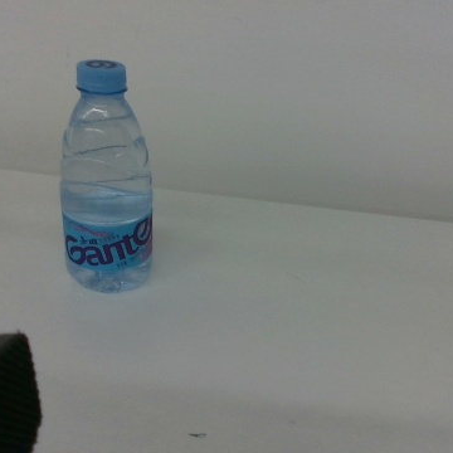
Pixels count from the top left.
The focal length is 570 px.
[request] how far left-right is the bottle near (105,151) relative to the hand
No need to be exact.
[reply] Best guess: 0.09 meters to the left.
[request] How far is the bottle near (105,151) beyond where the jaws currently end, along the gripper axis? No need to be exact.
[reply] Roughly 0.27 meters.
